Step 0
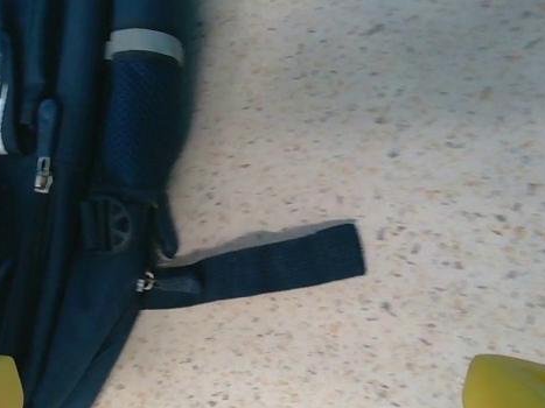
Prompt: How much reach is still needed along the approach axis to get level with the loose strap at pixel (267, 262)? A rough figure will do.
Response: 0.13 m

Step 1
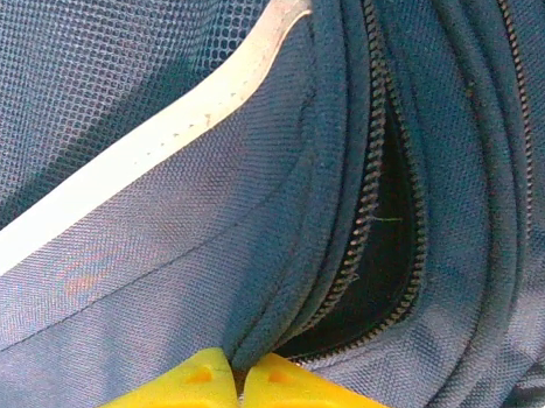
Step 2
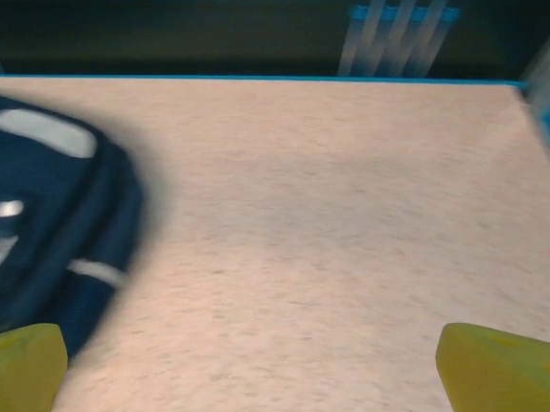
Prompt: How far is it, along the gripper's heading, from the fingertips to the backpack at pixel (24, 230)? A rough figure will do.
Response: 0.20 m

